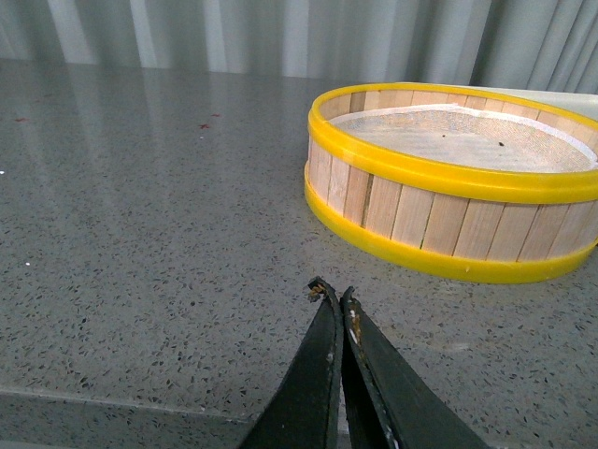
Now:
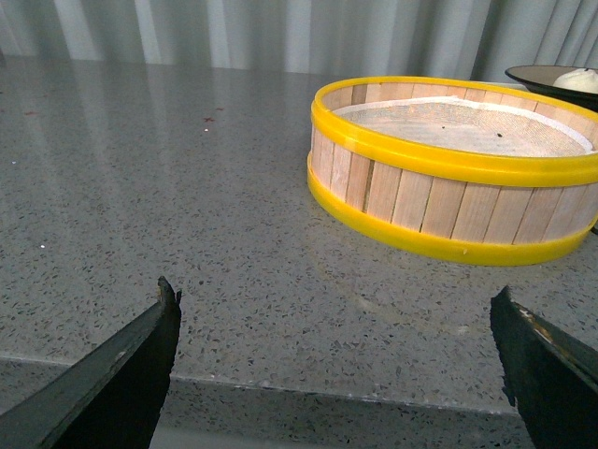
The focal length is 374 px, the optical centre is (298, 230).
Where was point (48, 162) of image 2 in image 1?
[37, 172]
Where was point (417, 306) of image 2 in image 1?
[418, 328]
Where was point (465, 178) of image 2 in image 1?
[468, 194]
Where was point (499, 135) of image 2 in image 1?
[501, 144]
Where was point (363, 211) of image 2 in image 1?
[362, 226]
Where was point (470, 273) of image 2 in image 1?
[473, 292]
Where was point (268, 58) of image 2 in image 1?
[266, 62]
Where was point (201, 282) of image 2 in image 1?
[192, 303]
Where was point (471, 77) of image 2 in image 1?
[470, 81]
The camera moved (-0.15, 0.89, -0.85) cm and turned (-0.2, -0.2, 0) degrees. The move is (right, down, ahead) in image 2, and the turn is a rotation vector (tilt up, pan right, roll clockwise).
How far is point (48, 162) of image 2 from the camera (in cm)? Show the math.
Match in image 1: (37, 172)
Lens distortion: small
With the camera's turn undone = (37, 172) rotated by (0.2, 0.2, 0) degrees = (39, 171)
Parallax in x = 39 - 48 = -9 px, too small to triangulate
Estimated depth ~ 32.9 cm
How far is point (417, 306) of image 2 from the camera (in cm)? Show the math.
Match in image 1: (418, 328)
Lens distortion: small
With the camera's turn undone = (418, 328) rotated by (0.2, 0.2, 0) degrees = (419, 327)
Parallax in y = 327 - 306 = 21 px
Pixels from centre = 327 - 230 = 97 px
Depth = (focal length * move down - pixels from centre * move ahead) / parallax = (374 * 0.89 - 97 * (-0.85)) / 21 = (332.86 - (-82.45)) / 21 = 415.31 / 21 = 19.8 cm
